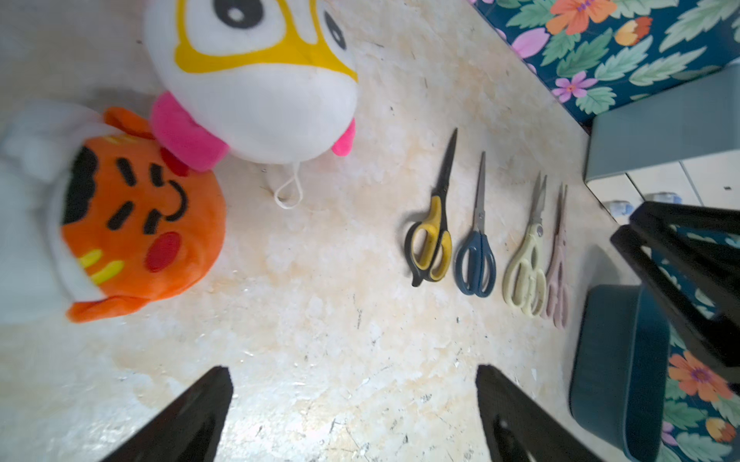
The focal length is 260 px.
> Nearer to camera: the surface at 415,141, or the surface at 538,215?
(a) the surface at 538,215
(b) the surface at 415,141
(b) the surface at 415,141
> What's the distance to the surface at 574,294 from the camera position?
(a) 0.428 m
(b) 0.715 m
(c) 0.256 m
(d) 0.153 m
(a) 0.428 m
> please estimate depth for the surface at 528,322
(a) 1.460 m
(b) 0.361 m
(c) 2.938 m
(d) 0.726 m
(b) 0.361 m
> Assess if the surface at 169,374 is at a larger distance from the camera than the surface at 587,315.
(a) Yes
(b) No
(b) No
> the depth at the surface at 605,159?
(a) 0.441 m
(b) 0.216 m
(a) 0.441 m
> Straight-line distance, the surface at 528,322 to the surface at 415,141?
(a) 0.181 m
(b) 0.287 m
(b) 0.287 m
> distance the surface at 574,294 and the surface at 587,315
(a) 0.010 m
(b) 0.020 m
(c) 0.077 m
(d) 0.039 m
(d) 0.039 m
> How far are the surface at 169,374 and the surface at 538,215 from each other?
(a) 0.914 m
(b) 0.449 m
(b) 0.449 m
